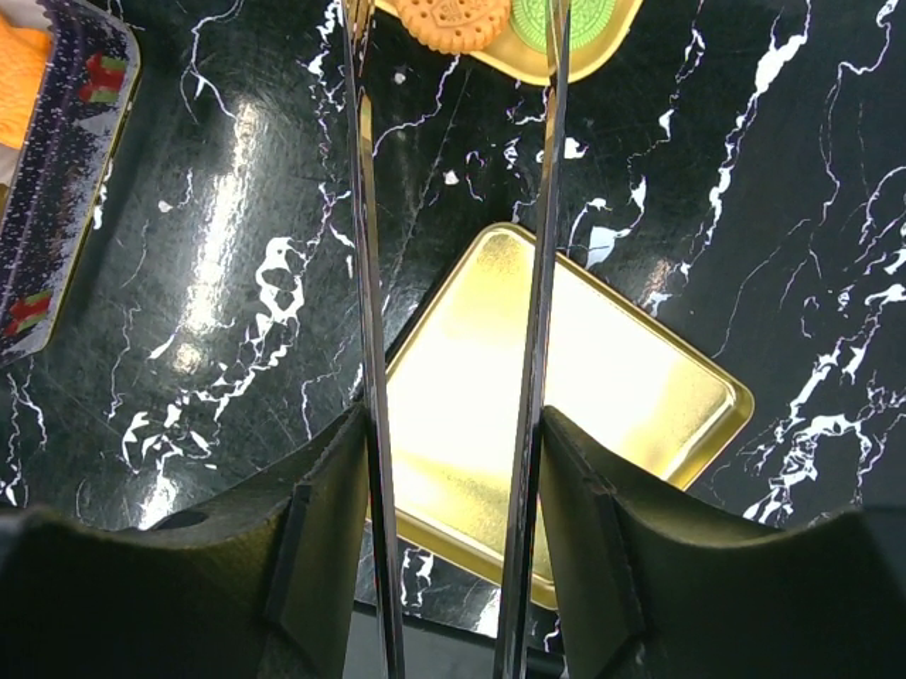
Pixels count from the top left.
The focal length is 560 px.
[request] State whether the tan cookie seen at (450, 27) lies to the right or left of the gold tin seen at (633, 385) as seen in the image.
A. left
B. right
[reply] A.
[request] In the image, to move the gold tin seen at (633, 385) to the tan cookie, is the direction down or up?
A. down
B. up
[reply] B.
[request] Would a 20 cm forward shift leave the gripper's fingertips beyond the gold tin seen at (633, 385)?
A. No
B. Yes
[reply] B.
